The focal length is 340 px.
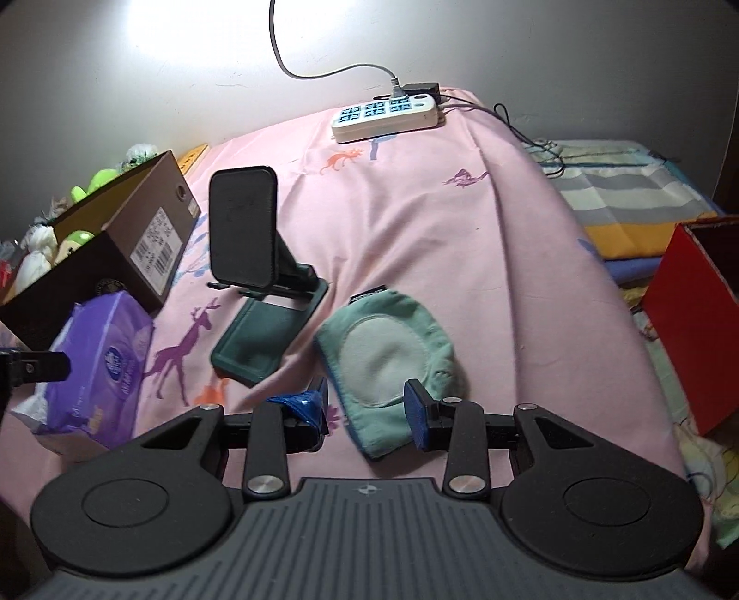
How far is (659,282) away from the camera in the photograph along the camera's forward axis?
0.291 m

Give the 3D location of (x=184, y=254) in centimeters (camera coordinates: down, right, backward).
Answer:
(-6.1, -24.1, -40.1)

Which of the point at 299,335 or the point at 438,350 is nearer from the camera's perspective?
the point at 438,350

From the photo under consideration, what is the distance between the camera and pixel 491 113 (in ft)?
1.646

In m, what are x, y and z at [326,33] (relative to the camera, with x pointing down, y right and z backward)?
(-0.524, -0.084, -0.520)

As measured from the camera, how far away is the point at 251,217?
222 millimetres

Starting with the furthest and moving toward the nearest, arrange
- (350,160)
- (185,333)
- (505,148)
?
(350,160), (505,148), (185,333)

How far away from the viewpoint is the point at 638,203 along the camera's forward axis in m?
0.415

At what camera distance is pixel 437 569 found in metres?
0.037

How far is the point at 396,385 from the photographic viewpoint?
20.3 cm

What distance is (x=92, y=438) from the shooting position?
0.594ft

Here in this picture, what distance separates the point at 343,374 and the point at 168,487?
0.174 m

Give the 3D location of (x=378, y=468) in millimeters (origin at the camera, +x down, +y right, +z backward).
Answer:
(98, 6, -185)

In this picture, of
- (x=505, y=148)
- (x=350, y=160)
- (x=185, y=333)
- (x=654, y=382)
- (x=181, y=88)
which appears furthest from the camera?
(x=181, y=88)

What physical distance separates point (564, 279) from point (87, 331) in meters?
0.414

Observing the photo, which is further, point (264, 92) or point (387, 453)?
point (264, 92)

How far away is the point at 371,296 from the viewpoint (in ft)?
0.797

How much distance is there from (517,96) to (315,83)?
43.5 cm

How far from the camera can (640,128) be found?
609 mm

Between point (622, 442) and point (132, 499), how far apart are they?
0.233m

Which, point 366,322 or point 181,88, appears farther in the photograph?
point 181,88

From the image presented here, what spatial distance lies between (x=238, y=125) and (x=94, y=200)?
37.1 centimetres

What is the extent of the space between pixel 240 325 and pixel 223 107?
598 mm
